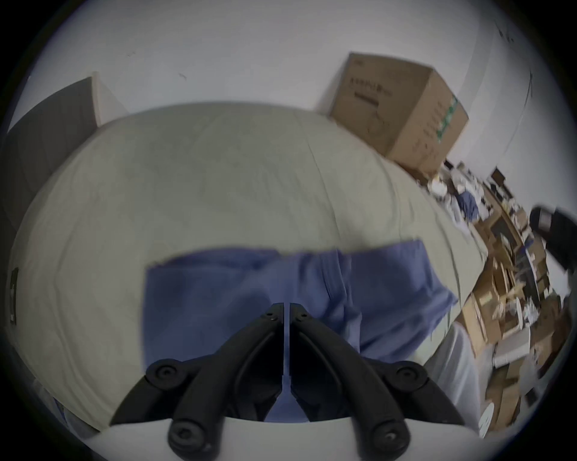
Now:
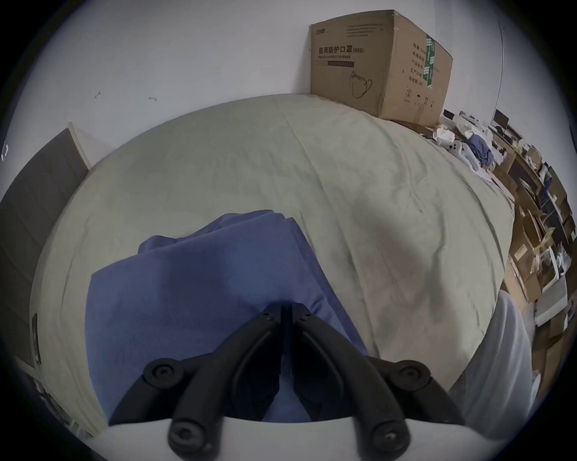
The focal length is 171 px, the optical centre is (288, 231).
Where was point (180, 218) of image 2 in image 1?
[216, 217]
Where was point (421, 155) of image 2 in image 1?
[413, 204]
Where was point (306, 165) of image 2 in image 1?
[324, 197]
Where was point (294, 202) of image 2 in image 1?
[314, 228]
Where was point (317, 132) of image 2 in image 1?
[334, 165]
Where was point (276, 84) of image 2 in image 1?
[300, 98]
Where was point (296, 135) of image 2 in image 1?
[317, 163]
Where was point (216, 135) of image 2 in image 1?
[244, 140]
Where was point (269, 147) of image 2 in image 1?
[294, 171]
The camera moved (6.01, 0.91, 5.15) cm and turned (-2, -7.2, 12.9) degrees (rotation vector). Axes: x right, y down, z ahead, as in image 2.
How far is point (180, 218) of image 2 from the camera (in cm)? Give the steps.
Match in image 1: (216, 217)
Lens distortion: too large to triangulate
Estimated depth ≈ 18.5 cm
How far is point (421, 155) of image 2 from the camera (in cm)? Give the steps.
Match in image 1: (413, 204)
Lens distortion: too large to triangulate
Estimated depth ≈ 30.8 cm
